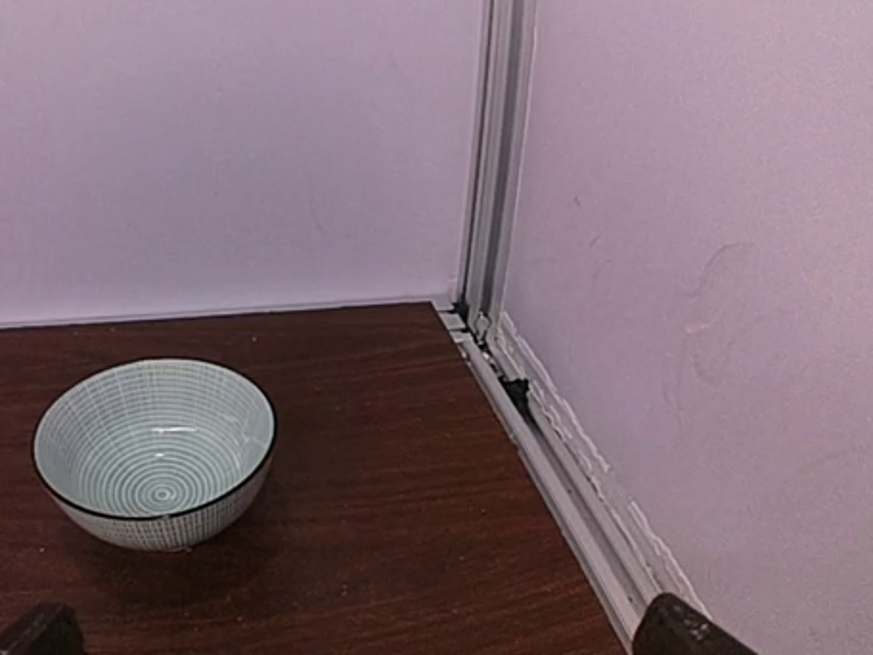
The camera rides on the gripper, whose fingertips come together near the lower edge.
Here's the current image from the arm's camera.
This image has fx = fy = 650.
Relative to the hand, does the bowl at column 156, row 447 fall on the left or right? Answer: left
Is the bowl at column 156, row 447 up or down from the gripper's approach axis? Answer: down
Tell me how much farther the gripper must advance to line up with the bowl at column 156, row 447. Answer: ~7.6 inches
